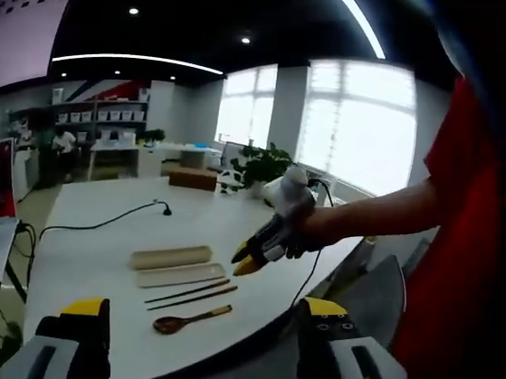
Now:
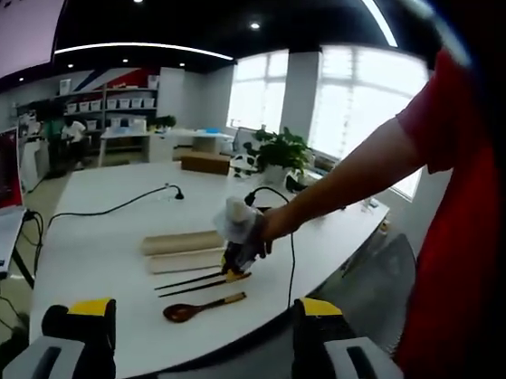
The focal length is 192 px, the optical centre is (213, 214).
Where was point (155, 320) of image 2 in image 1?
[144, 332]
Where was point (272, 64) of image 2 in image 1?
[260, 79]
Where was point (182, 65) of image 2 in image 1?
[172, 78]
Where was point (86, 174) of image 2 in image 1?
[76, 187]
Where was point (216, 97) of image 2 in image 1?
[205, 111]
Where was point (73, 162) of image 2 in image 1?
[63, 173]
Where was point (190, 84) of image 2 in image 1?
[180, 98]
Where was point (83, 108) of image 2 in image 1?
[74, 119]
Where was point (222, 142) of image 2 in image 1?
[210, 157]
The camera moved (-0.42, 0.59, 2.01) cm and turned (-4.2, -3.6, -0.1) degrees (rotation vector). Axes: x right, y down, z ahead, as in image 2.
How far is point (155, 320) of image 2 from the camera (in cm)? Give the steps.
In image 1: (144, 332)
Lens distortion: too large to triangulate
Depth ≈ 31.6 cm
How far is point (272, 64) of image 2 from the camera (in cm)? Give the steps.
In image 1: (260, 79)
Lens distortion: too large to triangulate
Depth ≈ 308.0 cm
